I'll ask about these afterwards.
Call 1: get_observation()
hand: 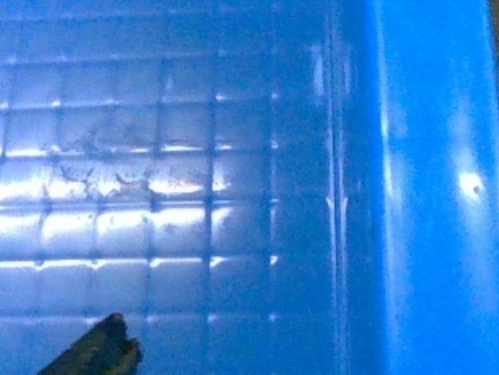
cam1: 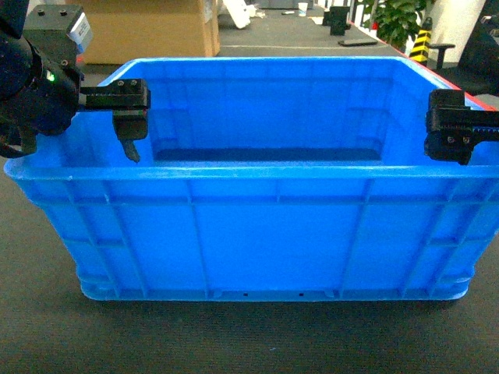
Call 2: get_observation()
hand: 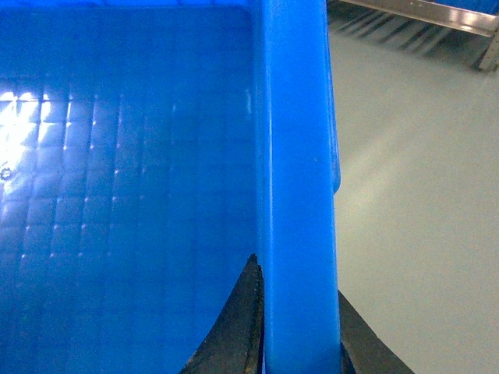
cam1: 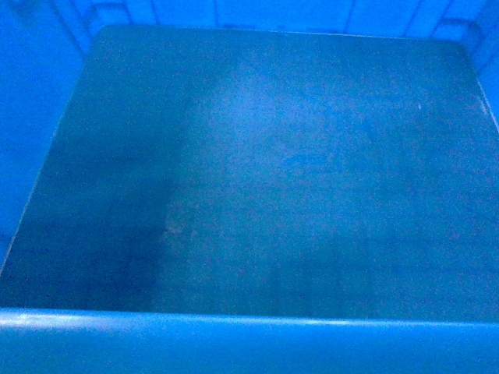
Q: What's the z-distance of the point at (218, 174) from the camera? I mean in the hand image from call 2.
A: 23.3 centimeters
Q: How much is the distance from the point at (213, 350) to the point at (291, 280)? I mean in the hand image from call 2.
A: 2.2 centimeters
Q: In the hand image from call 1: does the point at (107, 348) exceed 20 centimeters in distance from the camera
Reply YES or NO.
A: NO
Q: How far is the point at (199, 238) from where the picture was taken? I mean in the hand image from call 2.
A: 22.3 centimeters
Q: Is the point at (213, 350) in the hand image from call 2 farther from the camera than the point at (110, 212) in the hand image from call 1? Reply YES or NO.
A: NO
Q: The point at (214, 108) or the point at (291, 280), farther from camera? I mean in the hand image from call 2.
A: the point at (214, 108)
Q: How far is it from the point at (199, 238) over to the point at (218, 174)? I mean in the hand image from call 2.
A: 4.9 centimeters
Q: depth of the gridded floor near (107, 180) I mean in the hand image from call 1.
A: 24.6 centimeters
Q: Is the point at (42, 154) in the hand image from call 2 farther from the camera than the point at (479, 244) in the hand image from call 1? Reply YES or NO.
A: YES
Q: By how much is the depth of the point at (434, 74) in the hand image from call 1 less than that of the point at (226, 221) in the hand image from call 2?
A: 14.9 centimeters
